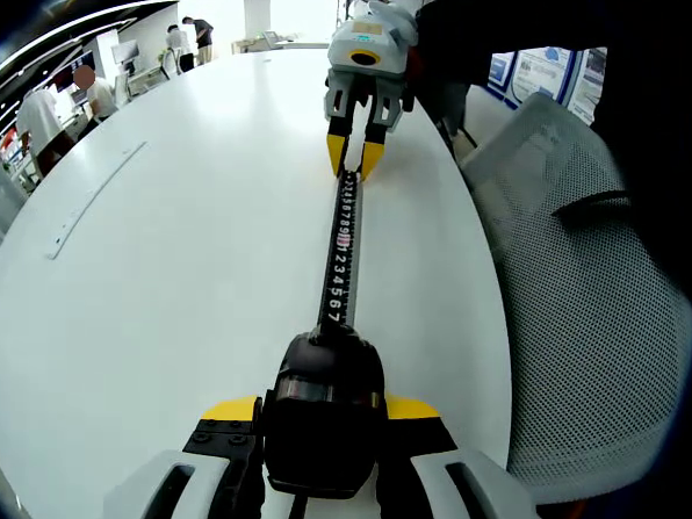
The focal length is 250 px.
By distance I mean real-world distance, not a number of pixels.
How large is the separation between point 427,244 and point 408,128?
0.915ft

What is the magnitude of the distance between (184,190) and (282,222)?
147 mm

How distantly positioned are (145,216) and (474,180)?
46.2 centimetres

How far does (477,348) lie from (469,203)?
0.189 meters

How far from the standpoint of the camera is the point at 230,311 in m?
0.171

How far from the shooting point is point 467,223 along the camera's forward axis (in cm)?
26.0

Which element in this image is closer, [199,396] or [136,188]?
[199,396]

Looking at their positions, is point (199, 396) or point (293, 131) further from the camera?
point (293, 131)

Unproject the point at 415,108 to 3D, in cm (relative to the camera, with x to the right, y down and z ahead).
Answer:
(16.3, -35.3, 48.0)

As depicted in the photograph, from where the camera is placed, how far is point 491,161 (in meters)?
0.307

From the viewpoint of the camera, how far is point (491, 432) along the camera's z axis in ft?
0.440

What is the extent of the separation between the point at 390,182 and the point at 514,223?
17.2 cm

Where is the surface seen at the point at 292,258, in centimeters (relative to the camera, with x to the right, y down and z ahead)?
(-4.6, -0.1, 20.5)

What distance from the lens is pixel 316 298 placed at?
0.186 m

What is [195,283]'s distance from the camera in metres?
0.180

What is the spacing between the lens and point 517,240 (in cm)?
25.6

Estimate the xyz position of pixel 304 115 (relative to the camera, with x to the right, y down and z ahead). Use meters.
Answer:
(-0.070, -0.261, 0.385)

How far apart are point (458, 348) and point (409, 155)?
0.274 meters

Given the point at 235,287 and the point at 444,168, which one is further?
the point at 444,168

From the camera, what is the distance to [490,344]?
17.9 cm

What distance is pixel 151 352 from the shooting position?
140 mm

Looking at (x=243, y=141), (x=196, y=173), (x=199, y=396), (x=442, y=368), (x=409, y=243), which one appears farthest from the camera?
(x=243, y=141)

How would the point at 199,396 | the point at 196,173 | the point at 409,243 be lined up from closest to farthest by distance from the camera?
the point at 199,396
the point at 409,243
the point at 196,173
